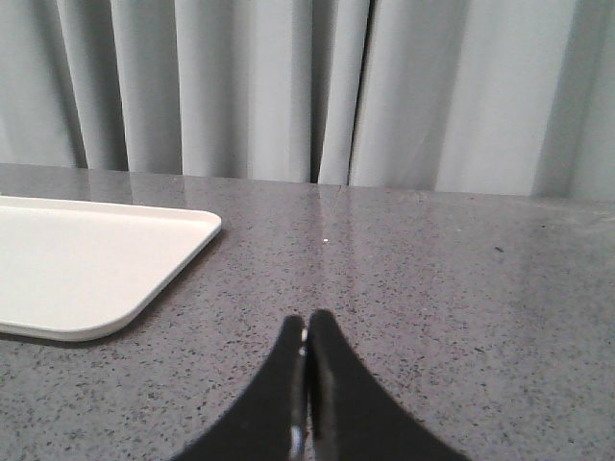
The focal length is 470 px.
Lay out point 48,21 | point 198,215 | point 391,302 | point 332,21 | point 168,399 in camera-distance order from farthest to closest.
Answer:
point 48,21
point 332,21
point 198,215
point 391,302
point 168,399

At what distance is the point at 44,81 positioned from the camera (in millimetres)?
677

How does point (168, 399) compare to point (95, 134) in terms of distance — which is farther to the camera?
point (95, 134)

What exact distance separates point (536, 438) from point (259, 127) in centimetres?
52.2

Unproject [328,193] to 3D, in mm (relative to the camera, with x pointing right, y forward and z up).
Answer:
(31, 612, 34)

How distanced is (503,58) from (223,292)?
46.1 cm

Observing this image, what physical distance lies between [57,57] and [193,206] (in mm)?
333

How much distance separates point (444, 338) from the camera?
0.307 m

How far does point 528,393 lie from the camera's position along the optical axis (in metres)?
0.260

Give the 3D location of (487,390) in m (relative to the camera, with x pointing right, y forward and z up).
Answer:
(0.100, 0.262, -0.094)

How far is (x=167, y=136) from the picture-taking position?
715 millimetres

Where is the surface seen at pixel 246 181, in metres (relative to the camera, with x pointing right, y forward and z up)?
(-0.081, 0.661, 0.052)

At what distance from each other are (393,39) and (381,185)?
0.187 metres

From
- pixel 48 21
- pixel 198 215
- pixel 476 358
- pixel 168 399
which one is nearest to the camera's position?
pixel 168 399

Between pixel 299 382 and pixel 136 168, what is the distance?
2.244 feet

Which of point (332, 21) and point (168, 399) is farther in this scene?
point (332, 21)

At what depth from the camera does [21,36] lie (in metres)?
0.652

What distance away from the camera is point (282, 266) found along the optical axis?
403 mm

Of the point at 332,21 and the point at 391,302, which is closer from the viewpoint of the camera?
the point at 391,302

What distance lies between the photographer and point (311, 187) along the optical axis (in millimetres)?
636

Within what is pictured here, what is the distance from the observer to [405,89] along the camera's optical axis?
609 millimetres

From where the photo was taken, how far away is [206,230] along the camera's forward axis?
18.57 inches

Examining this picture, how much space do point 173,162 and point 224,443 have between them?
27.64 inches
